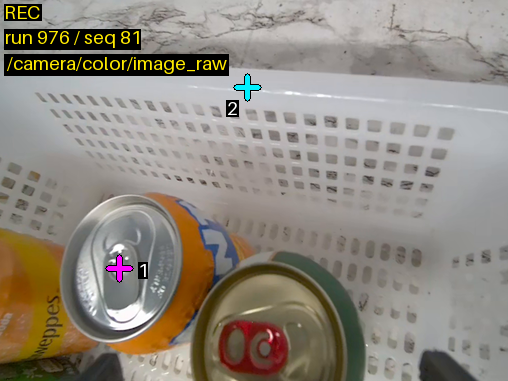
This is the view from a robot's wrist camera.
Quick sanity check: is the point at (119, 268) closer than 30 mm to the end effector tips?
No.
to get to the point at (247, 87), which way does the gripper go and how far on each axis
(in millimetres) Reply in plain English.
9 mm left, 49 mm up and 111 mm forward in the hand's frame.
